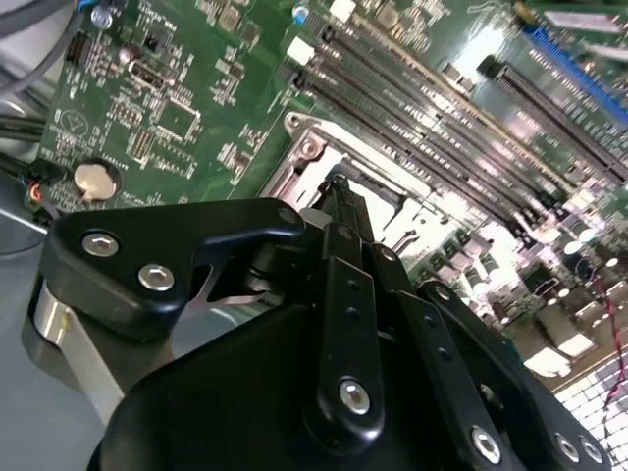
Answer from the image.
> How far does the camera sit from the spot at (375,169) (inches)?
approximately 7.5 in
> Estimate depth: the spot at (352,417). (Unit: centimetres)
approximately 6.1 cm
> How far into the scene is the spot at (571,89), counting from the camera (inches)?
approximately 6.8 in
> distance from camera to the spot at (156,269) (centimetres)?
approximately 7.6 cm
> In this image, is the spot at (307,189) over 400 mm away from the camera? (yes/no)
no
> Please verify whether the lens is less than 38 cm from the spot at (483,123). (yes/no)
yes
